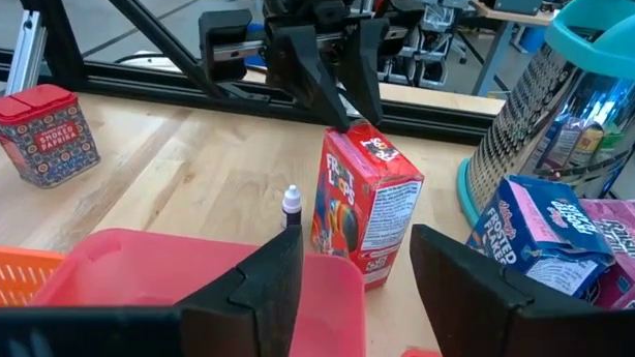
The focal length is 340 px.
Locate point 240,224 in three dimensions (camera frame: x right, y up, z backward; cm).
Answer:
(-7.5, -4.5, -32.9)

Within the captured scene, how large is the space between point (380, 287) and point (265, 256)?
0.755 feet

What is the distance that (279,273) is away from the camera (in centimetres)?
7.3

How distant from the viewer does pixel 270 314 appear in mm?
67

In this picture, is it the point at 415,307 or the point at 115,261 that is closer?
the point at 115,261

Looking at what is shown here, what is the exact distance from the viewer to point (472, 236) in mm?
255

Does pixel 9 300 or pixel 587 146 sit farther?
pixel 587 146

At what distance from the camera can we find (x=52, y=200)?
33.1cm

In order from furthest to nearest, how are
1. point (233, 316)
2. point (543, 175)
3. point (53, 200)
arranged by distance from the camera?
1. point (53, 200)
2. point (543, 175)
3. point (233, 316)

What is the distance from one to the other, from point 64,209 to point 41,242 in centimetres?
4.1

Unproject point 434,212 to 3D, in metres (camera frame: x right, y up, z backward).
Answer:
(0.130, -0.038, -0.366)

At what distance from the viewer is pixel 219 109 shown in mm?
490

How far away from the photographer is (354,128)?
0.808 feet

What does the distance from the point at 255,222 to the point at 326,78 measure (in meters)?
0.165

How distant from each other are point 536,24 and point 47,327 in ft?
7.092

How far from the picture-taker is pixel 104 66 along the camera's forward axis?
0.517 metres

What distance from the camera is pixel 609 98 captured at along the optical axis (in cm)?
25.6

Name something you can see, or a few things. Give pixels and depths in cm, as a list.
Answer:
- box (367,204): 21.1 cm
